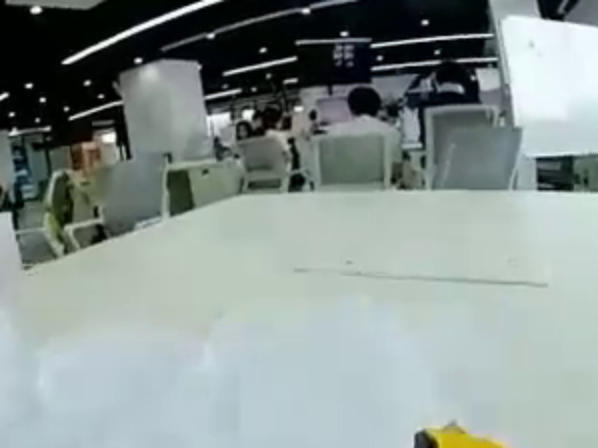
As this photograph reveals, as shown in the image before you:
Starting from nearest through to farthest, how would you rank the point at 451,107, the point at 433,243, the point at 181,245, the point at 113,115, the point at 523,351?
1. the point at 523,351
2. the point at 433,243
3. the point at 181,245
4. the point at 451,107
5. the point at 113,115

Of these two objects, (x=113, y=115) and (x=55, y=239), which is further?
(x=113, y=115)

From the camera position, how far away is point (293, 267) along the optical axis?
0.512 meters

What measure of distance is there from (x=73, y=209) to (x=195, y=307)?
7.876ft

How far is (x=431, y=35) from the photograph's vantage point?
557.7 cm

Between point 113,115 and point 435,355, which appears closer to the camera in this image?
point 435,355

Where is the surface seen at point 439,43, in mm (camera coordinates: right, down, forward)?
(2204, -2604, 5589)

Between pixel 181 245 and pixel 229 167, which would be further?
pixel 229 167

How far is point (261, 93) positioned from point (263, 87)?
88 mm

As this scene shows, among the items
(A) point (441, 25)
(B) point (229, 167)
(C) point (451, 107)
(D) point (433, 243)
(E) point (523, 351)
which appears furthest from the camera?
(A) point (441, 25)

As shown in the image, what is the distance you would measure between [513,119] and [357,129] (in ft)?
3.149

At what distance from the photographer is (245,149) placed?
3820mm

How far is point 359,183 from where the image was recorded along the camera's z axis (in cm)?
237.6

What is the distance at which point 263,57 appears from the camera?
17.411 ft

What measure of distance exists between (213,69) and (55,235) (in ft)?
12.482

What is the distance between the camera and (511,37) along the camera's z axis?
153.5 centimetres

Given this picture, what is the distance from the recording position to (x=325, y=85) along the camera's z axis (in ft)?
10.038

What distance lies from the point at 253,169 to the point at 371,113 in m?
1.495

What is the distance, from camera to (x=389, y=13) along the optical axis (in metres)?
5.455

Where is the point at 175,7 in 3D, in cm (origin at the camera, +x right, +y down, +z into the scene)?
(-124.7, -248.5, 417.2)

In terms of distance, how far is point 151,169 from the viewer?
248.4 centimetres

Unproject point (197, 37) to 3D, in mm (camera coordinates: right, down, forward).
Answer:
(-1217, -2496, 5078)

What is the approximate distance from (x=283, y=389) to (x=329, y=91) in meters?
3.068
